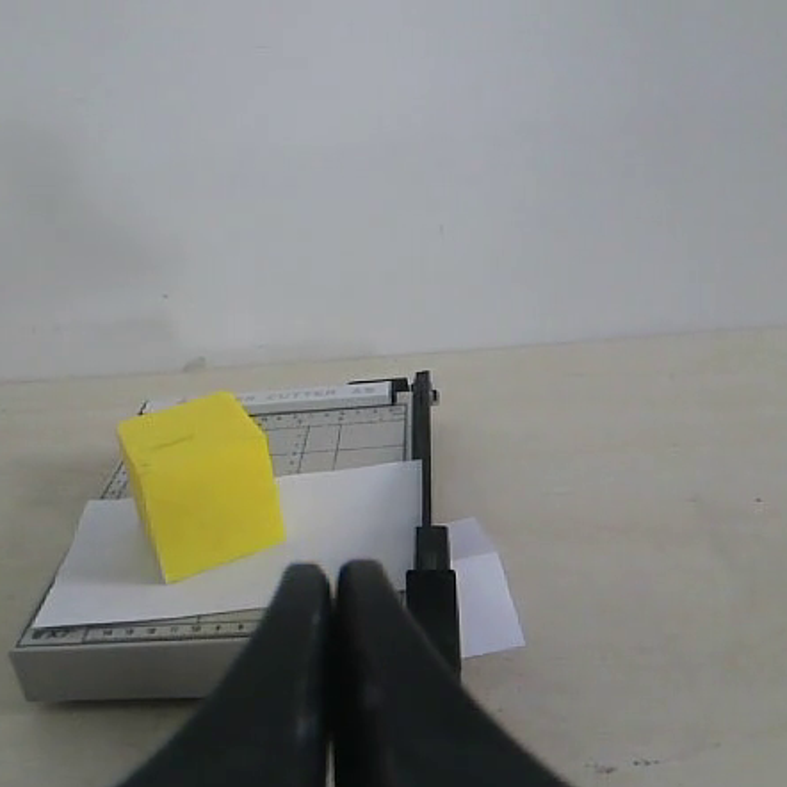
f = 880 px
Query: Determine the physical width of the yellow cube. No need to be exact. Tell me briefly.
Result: The yellow cube is roughly 6 cm across.
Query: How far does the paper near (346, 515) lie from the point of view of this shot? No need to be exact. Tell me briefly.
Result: Seen from the camera, the paper near (346, 515) lies at a depth of 44 cm.
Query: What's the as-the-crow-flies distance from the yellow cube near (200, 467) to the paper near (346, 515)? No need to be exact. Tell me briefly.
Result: The straight-line distance between the yellow cube near (200, 467) and the paper near (346, 515) is 9 cm.
